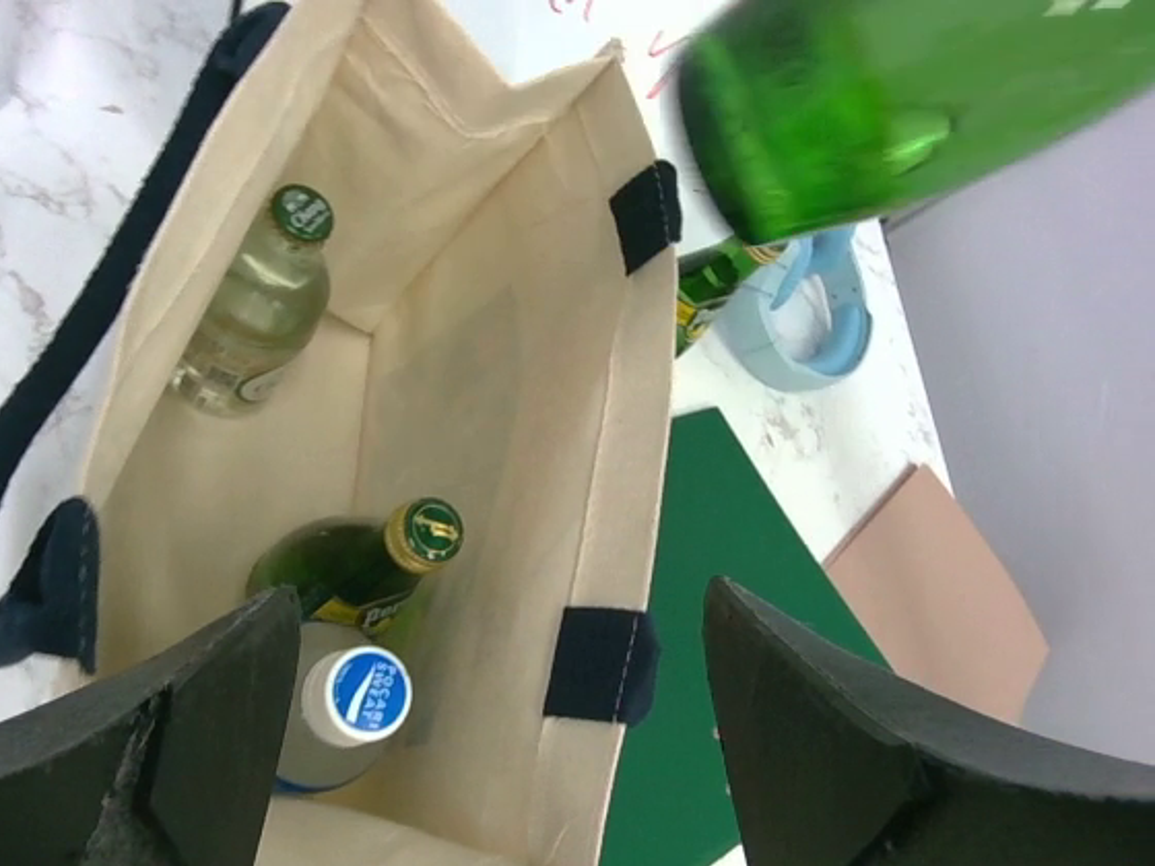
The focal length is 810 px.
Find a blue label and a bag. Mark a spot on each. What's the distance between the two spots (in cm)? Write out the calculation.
Blue label: at (368, 681), depth ~ 25.4 cm
Bag: at (483, 370), depth ~ 41.9 cm
Offset in the image plane ~ 12.8 cm
Depth offset = 41.9 - 25.4 = 16.5 cm
Distance = sqrt(offset in the image plane**2 + depth offset**2) = sqrt(12.8**2 + 16.5**2) = 20.9 cm
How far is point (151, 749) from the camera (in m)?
0.087
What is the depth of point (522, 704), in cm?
26.7
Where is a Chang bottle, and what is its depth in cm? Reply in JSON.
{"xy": [262, 314], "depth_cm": 36.7}
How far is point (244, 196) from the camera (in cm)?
25.9
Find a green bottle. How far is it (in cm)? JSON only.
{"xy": [832, 112], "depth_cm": 18.1}
